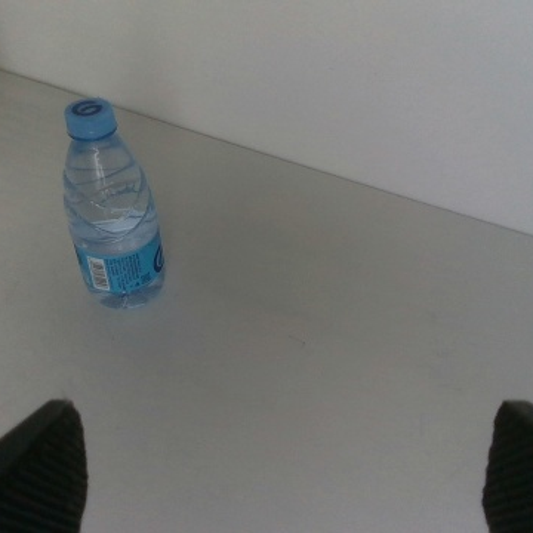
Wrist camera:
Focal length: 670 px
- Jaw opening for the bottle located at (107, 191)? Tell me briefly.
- roughly 6.1 centimetres
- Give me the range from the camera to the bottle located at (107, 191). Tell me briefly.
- About 46.2 centimetres.
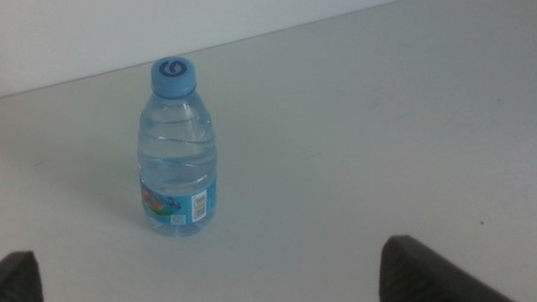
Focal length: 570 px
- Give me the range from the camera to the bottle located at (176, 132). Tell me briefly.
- About 42.3 centimetres.
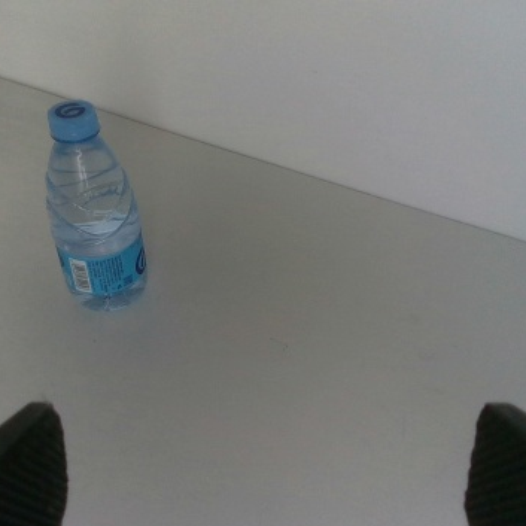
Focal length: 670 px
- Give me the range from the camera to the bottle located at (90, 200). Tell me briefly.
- About 46.4 centimetres.
